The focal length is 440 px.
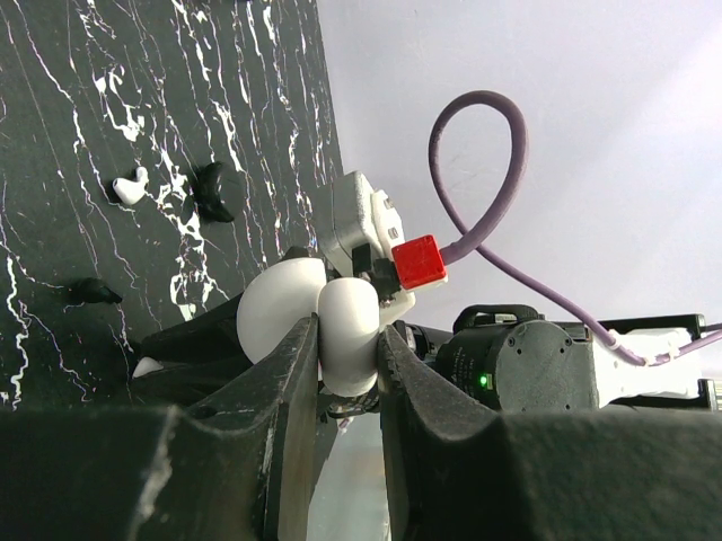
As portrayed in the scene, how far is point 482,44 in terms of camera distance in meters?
0.704

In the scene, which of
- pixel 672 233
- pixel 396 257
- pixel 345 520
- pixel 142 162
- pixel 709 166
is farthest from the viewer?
pixel 672 233

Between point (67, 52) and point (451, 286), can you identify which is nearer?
point (67, 52)

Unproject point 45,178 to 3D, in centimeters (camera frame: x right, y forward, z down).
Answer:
(-15.2, 21.6, -4.7)

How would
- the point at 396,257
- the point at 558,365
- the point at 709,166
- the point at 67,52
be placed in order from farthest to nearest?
the point at 709,166 → the point at 67,52 → the point at 558,365 → the point at 396,257

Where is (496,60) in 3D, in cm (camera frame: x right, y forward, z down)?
(23.3, 70.8, -34.5)

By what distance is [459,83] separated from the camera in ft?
2.406

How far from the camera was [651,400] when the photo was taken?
0.429 meters

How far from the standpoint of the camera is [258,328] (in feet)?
0.527

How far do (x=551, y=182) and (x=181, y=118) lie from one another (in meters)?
0.643

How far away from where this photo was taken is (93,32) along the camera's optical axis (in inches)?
9.89

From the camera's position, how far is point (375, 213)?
0.638 feet

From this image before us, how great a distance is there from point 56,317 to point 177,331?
61mm

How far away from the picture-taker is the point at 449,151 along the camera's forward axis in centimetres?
78.1

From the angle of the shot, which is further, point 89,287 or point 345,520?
point 345,520

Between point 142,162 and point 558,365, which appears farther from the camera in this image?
point 142,162

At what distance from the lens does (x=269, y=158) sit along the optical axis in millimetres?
482

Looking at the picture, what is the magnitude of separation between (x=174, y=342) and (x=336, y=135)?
0.580 m

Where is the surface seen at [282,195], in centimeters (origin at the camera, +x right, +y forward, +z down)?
(-8.1, 51.1, -9.0)

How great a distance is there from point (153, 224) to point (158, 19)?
0.149 meters

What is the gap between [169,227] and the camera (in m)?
0.308

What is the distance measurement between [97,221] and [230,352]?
106 millimetres

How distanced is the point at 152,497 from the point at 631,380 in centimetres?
39.2
